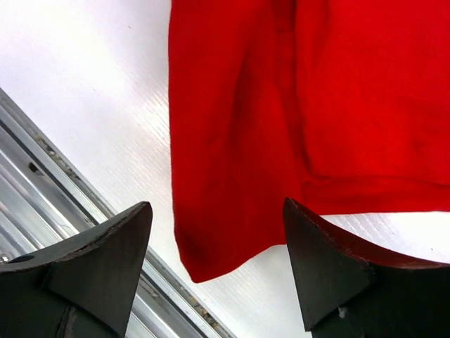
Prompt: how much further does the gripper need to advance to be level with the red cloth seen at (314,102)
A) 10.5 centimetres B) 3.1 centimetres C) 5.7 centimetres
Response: C

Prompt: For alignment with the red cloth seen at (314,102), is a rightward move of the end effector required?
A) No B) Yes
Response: B

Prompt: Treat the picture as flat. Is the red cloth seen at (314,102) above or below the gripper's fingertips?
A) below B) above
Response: B

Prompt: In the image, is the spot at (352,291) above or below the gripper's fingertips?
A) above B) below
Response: B

